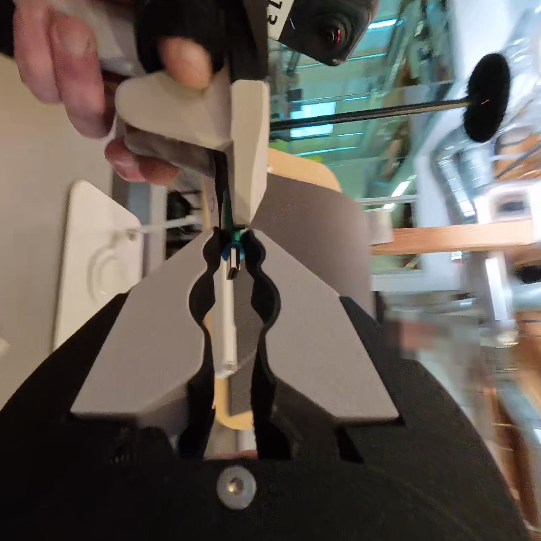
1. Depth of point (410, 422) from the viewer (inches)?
about 2.6 in
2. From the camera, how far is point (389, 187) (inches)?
about 199.1 in
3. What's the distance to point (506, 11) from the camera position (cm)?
about 298.3 cm
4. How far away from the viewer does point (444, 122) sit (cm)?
about 348.6 cm
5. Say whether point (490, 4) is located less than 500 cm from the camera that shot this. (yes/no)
yes
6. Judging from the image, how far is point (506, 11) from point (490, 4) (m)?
about 0.144 m
